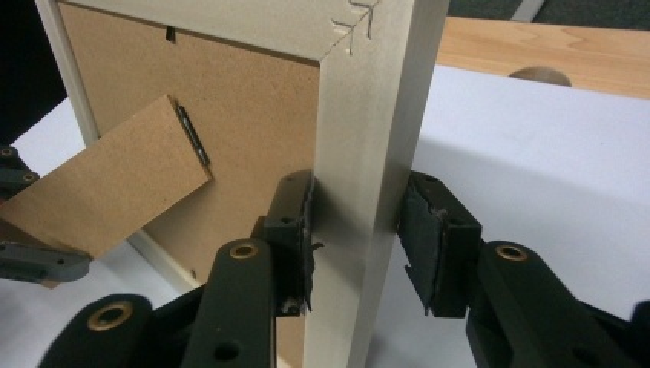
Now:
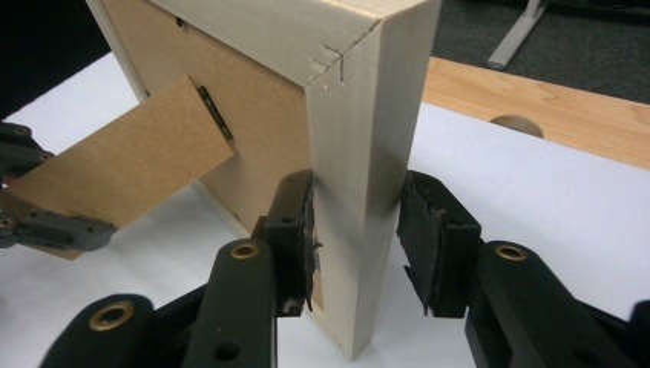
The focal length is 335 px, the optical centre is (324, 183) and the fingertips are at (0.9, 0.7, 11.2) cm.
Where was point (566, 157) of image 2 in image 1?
[599, 104]
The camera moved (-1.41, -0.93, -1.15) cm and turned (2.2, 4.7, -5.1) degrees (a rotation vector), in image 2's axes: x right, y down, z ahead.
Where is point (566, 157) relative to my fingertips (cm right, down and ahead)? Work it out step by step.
In image 1: (599, 104)
Lens distortion: small
Without the rotation = (599, 104) rotated by (-2.2, -4.7, 5.1) degrees = (559, 144)
Parallax in y = 144 - 157 = -13 px
Pixels from centre = 144 - 183 = -39 px
Depth = (focal length * move down - pixels from centre * move ahead) / parallax = (335 * (-0.93) - (-39) * (-1.15)) / (-13) = (-311.55 - 44.85) / (-13) = -356.4 / (-13) = 27.4 cm
Right of the camera ≈ 20.0 cm
Down from the camera ≈ -2.2 cm
From the fingertips = (right, down, depth) - fingertips = (20.0, -2.2, 27.4) - (0.9, 0.7, 11.2) = (19.1, -2.9, 16.2) cm
Is that point where the fingertips would close? no
